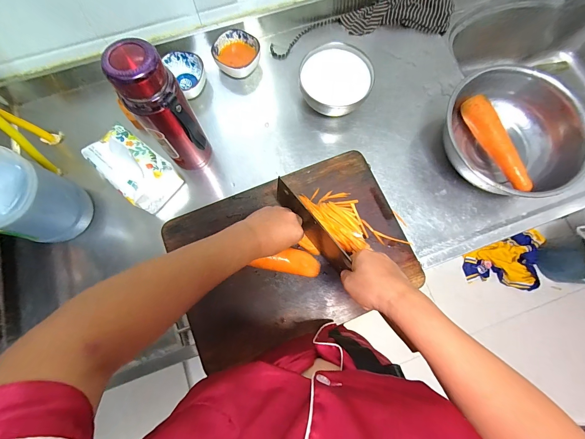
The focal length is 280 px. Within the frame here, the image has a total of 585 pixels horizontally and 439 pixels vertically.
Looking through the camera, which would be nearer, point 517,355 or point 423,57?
point 423,57

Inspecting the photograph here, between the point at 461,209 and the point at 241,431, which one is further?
the point at 461,209

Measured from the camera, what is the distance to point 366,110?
0.602 m

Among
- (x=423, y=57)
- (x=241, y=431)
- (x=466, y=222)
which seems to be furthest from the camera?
(x=423, y=57)

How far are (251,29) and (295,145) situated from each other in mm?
323

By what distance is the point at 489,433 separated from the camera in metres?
0.242

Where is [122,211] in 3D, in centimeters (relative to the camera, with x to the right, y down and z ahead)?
(-36.1, -1.8, 59.8)

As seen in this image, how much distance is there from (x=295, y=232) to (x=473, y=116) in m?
0.446

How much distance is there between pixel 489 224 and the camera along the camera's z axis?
551 millimetres

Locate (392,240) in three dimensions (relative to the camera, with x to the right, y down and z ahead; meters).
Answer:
(0.179, 0.037, 0.503)

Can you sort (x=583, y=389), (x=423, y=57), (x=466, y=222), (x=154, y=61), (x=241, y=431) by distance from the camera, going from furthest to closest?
(x=583, y=389) → (x=423, y=57) → (x=466, y=222) → (x=154, y=61) → (x=241, y=431)

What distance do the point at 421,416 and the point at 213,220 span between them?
1.344 feet

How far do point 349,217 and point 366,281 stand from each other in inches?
7.18

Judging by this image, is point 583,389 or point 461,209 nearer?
point 461,209

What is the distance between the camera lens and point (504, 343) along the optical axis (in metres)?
1.404

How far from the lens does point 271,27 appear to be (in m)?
0.664

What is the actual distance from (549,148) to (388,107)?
31.6 centimetres

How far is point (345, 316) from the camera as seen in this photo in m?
0.474

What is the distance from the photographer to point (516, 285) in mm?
1381

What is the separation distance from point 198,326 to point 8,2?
65.1 centimetres

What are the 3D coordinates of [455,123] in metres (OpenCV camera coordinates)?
(0.346, -0.204, 0.598)

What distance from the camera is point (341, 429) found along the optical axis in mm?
206

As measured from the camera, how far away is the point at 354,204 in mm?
515
